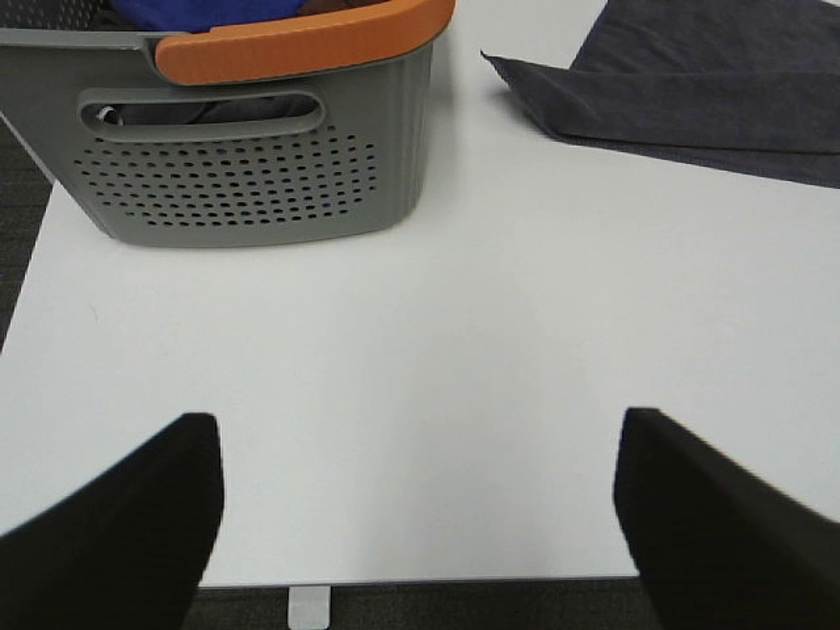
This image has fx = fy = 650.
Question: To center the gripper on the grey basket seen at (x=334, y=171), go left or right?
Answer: For the grey basket, it's left.

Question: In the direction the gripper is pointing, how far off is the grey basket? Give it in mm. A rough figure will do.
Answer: 286 millimetres ahead.

